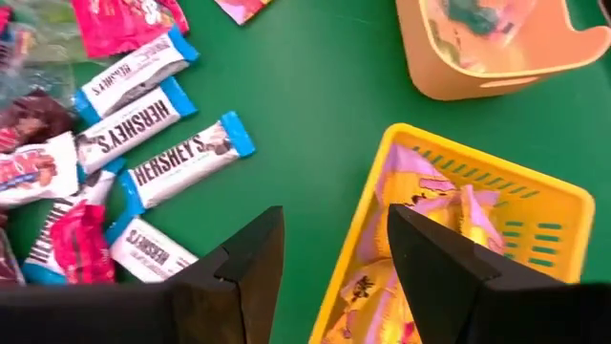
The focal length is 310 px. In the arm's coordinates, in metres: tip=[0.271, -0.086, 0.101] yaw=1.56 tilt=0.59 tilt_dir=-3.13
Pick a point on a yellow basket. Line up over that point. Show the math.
Yellow basket: at (544, 206)
Where the gripper would land: (323, 234)
Error right in the image ≈ 0.125 m
Error up in the image ≈ 0.013 m
Image right, in the arm's axes = (cos(yaw), sin(yaw)) = (cos(1.56), sin(1.56)) = (0.011, 1.000)
Image up, in the arm's axes = (-sin(yaw), cos(yaw)) = (-1.000, 0.011)
Move = error right × image right + error up × image up = 0.125 × (0.011, 1.000) + 0.013 × (-1.000, 0.011) = (-0.012, 0.125) m
New position = tip + move = (0.271, -0.086) + (-0.012, 0.125) = (0.259, 0.039) m
Length of the move = √((-0.012)² + 0.125²) = 0.126 m
Lined up already (within 0.02 m)? 0.126 ≥ 0.02, so no
